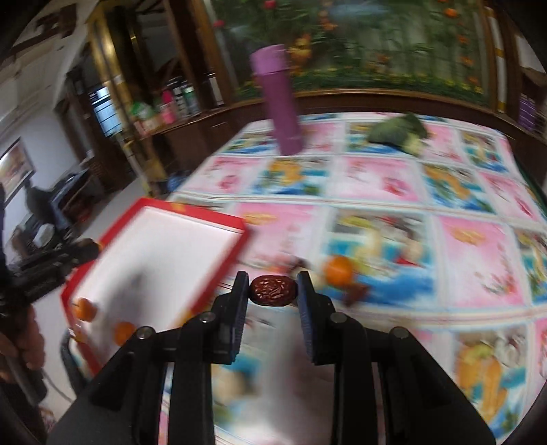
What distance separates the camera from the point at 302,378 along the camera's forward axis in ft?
0.44

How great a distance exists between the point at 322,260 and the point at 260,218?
11.0 centimetres

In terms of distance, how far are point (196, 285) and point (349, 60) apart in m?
1.33

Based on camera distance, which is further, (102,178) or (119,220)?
(102,178)

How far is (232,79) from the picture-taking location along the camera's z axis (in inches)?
46.82

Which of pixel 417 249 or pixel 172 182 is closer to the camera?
pixel 417 249

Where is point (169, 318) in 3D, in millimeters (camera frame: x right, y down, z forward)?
(-112, 102, 196)

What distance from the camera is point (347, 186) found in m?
0.29

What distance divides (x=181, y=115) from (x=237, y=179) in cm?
153.2

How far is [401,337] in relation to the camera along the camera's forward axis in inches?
2.46

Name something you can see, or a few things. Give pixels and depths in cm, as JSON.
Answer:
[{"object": "patterned tablecloth", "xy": [376, 178], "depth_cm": 29.2}, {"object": "orange", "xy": [338, 270], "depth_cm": 17.4}, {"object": "wrinkled red date", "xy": [272, 291], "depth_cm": 12.0}]

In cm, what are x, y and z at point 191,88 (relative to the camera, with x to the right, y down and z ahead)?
(-58.9, -102.1, 124.5)

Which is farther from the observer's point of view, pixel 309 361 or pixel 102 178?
pixel 102 178

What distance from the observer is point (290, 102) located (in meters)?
0.34

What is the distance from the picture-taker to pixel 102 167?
8.818 feet

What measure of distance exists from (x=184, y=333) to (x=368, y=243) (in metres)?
0.20

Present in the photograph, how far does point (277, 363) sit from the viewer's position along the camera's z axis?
0.488ft

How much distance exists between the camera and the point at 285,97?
0.33 m
